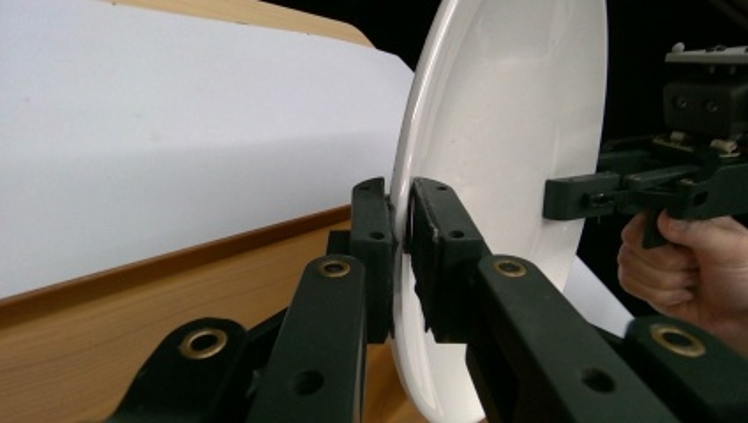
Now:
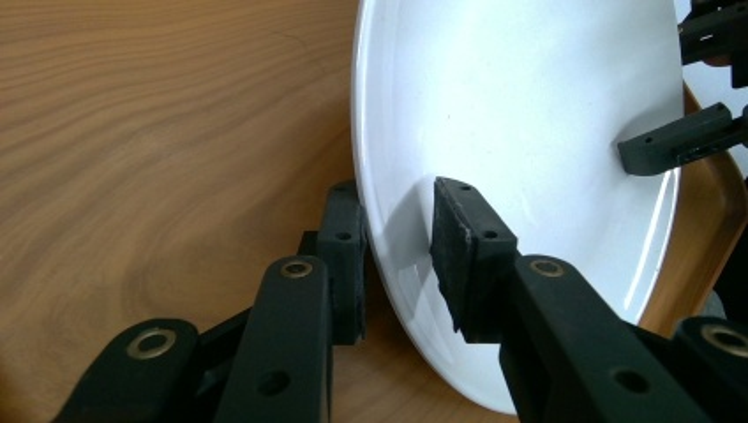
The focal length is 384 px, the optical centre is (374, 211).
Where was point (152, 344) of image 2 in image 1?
on the gripper
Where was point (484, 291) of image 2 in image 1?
on the gripper
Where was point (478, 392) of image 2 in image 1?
out of view
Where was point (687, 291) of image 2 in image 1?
out of view
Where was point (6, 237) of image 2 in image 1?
out of view
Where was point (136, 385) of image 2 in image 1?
on the gripper
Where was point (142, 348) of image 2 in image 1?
on the gripper
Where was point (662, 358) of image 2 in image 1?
on the gripper
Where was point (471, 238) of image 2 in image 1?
on the gripper
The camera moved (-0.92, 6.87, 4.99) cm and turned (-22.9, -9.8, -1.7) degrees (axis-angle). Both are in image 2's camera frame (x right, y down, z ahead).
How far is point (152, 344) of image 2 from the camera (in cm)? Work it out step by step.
Match in image 1: it moves with the camera, so can't triangulate
Estimated depth: about 5.8 cm
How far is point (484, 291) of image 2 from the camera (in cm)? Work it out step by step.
Match in image 1: it moves with the camera, so can't triangulate
Estimated depth: about 7.8 cm
